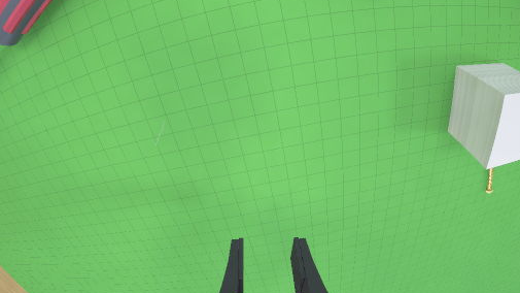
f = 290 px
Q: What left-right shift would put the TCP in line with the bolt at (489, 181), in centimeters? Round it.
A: About 15 cm to the right, I think.
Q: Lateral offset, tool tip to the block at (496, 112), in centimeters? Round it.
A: Probably 9 cm to the right.
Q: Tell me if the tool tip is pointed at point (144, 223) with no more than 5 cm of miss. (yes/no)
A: no
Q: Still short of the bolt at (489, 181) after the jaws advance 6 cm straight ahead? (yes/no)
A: no
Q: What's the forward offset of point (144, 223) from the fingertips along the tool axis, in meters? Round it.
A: About 0.04 m along the axis.
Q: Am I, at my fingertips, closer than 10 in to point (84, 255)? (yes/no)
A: yes
